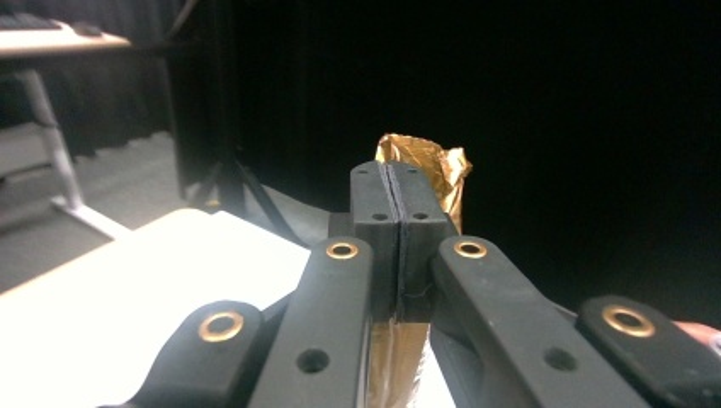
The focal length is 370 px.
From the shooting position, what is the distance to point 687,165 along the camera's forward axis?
0.935 metres

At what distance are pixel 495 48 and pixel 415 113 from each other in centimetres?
31.2

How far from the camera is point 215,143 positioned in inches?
56.01

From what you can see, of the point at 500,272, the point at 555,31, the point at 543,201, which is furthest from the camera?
the point at 543,201

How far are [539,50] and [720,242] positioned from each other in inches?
27.28

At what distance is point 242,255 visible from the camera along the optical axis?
1.400 feet

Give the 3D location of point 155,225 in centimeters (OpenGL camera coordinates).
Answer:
(-26.6, -2.7, -47.6)

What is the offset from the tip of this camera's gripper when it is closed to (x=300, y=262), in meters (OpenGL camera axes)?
(-0.074, -0.071, -0.316)

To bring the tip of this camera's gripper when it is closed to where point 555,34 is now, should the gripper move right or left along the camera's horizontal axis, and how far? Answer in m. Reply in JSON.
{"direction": "right", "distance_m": 0.512}

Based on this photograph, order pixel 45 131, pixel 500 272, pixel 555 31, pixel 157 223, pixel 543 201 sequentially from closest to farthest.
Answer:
pixel 500 272
pixel 157 223
pixel 555 31
pixel 543 201
pixel 45 131

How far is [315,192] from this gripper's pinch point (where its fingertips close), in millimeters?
1517

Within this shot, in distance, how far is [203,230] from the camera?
0.461 metres

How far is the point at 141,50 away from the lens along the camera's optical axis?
3.617ft

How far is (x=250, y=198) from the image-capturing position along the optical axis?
6.042ft

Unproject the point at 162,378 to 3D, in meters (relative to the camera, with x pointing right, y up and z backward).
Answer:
(-0.026, -0.023, -0.048)

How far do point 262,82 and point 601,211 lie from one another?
1.287 metres

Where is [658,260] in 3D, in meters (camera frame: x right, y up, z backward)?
(0.848, -0.161, -1.040)

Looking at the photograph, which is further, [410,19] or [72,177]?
[72,177]

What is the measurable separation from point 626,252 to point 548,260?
21.1 cm

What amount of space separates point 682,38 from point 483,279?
114.6 centimetres

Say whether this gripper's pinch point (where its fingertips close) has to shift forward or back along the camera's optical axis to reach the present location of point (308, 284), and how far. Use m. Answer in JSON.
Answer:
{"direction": "back", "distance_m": 0.043}

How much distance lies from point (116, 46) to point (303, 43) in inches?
23.36

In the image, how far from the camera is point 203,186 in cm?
150.0

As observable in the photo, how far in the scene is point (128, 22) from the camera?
2061 mm

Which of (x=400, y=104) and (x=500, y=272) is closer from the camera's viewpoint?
(x=500, y=272)

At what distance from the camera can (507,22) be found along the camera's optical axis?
1019 mm

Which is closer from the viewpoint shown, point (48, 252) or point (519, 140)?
point (519, 140)
